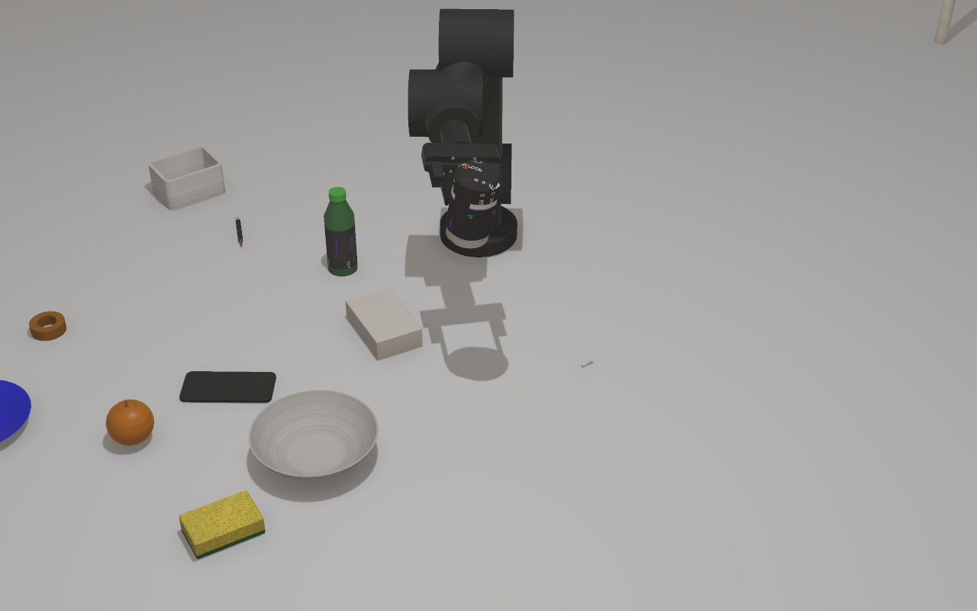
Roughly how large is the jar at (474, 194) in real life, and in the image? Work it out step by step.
Physical size ≈ 13.2 cm
Opposite edges: (464, 247), (481, 161)
Apparent size = sqrt((481 - 464)^2 + (247 - 161)^2) = 88 px
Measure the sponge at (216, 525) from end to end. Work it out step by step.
Physical size ≈ 10.6 cm
Opposite edges: (185, 538), (258, 509)
Apparent size = sqrt((258 - 185)^2 + (538 - 509)^2) = 79 px
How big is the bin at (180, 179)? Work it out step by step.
Physical size ≈ 13.7 cm
Opposite edges: (153, 188), (221, 167)
Apparent size = sqrt((221 - 153)^2 + (188 - 167)^2) = 71 px
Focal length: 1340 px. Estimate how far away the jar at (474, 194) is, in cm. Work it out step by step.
Depth = focal length * physical size / apparent size = 1340 * 13.2 / 88 = 201.0 cm
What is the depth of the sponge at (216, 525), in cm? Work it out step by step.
Depth = focal length * physical size / apparent size = 1340 * 10.6 / 79 = 179.8 cm
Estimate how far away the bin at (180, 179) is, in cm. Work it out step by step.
Depth = focal length * physical size / apparent size = 1340 * 13.7 / 71 = 258.6 cm
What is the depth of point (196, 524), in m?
1.858
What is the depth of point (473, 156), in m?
2.043
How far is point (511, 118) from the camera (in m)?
2.857
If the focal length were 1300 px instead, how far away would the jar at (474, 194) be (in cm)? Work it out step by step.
Depth = focal length * physical size / apparent size = 1300 * 13.2 / 88 = 195.0 cm
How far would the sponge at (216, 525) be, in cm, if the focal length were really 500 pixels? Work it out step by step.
Depth = focal length * physical size / apparent size = 500 * 10.6 / 79 = 67.1 cm
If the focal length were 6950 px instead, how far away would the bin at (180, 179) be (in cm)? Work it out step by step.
Depth = focal length * physical size / apparent size = 6950 * 13.7 / 71 = 1341.1 cm
